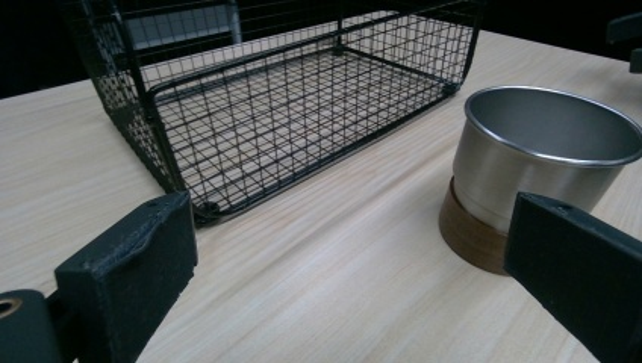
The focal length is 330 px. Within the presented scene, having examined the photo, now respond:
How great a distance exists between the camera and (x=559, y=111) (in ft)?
0.618

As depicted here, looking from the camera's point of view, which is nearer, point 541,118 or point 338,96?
point 541,118

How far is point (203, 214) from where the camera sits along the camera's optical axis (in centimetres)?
21.6

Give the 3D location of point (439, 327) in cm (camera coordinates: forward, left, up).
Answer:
(16.5, -6.0, -7.3)

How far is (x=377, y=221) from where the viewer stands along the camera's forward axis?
22.4 centimetres

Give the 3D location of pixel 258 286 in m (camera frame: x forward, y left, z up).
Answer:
(0.185, 0.035, -0.059)

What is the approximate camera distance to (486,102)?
190 mm

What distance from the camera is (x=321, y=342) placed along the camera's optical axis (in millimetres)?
160

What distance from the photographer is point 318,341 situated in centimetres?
16.1

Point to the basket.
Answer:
(288, 97)

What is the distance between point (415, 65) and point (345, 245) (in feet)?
1.079

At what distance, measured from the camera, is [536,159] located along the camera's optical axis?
0.448 ft

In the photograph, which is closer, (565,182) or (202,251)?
(565,182)

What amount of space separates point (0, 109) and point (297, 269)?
0.396 m

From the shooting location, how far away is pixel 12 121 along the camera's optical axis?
0.335m

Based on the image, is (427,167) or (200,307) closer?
(200,307)

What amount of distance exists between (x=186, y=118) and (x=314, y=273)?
0.759ft

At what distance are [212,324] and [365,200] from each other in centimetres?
12.9
